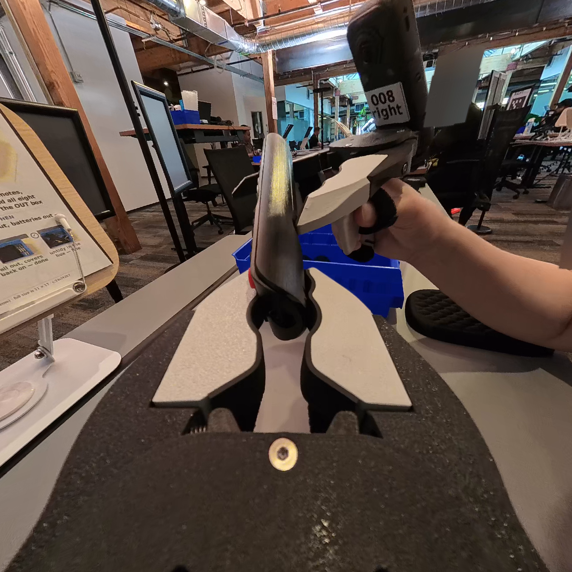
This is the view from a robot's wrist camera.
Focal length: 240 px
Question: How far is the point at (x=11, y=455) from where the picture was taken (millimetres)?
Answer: About 250 mm

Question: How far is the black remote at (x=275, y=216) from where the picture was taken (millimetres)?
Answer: About 115 mm

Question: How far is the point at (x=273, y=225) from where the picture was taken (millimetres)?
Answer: About 109 mm

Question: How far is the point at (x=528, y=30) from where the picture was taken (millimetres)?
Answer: About 4382 mm

